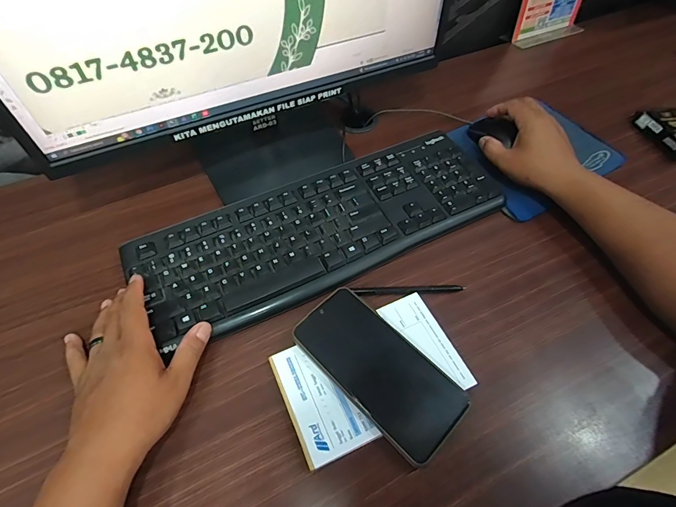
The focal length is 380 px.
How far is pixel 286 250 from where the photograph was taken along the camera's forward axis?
418mm

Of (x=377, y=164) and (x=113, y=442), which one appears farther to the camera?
(x=377, y=164)

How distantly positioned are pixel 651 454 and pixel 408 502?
0.216 meters

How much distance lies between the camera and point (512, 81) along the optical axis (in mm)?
727

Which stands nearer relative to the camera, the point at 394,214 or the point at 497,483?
the point at 497,483

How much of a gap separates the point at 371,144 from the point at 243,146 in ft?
0.602

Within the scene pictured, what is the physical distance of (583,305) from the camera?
1.322 ft

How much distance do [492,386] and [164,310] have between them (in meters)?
0.330

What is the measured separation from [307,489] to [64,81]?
1.369 ft

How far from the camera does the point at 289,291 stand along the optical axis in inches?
15.67

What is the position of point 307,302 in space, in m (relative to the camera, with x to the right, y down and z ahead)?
(-0.032, 0.052, 0.397)

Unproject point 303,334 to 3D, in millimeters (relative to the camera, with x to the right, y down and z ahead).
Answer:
(-33, 78, 364)

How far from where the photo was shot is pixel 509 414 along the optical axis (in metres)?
0.344

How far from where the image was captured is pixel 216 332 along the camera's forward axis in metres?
0.373

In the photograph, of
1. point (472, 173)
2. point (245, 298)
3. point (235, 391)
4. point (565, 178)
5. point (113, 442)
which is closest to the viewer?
point (113, 442)

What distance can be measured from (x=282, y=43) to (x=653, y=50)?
0.794 metres

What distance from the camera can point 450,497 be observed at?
310mm

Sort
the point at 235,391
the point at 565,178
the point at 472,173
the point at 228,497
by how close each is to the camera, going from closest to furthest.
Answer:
the point at 228,497 < the point at 235,391 < the point at 565,178 < the point at 472,173

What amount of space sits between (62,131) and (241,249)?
20.8cm

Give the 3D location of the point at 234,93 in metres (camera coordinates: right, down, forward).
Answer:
(-0.117, -0.181, 0.426)

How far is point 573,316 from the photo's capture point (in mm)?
396

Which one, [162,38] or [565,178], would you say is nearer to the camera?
[162,38]

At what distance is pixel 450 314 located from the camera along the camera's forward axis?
0.391 m
